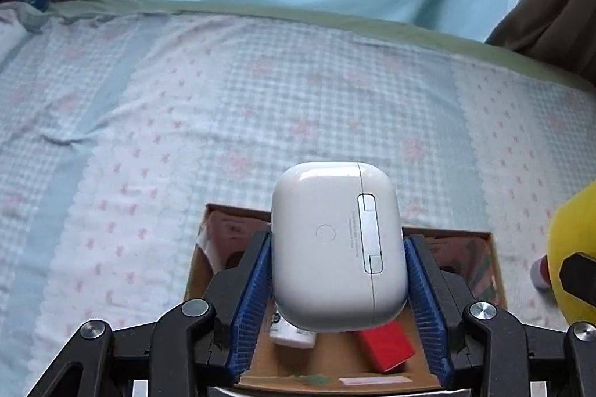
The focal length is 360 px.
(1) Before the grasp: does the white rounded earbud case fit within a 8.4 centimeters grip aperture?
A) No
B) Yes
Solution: B
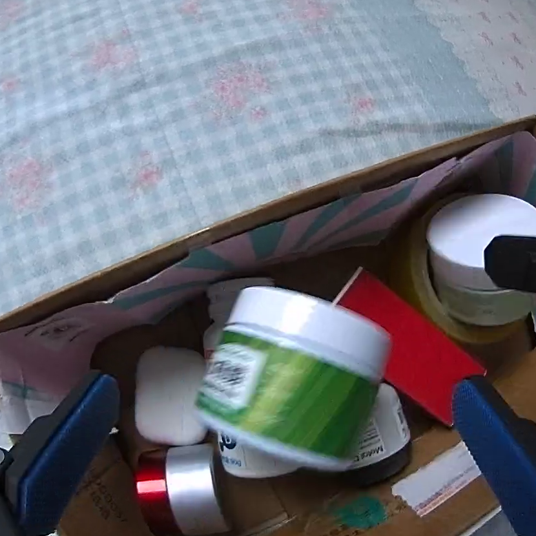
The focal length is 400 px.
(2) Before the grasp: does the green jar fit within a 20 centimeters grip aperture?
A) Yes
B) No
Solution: A
